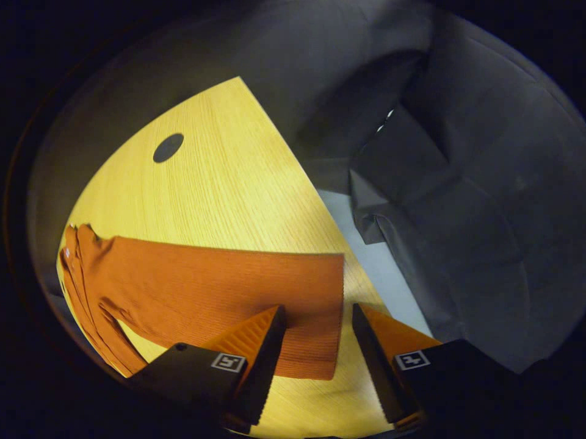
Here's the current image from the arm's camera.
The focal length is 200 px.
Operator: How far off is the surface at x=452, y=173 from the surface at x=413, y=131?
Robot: 16.1 centimeters.
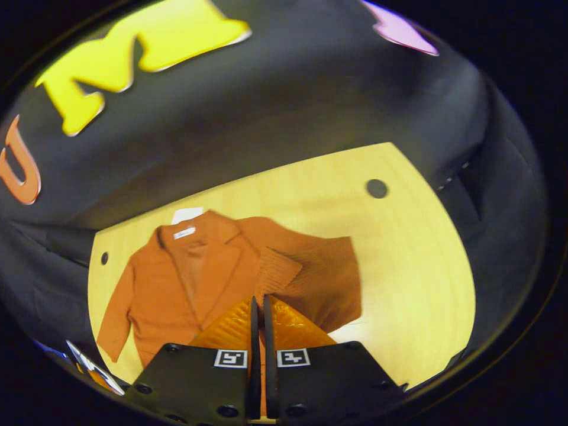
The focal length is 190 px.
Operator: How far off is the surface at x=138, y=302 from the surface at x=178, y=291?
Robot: 13.8 centimeters.
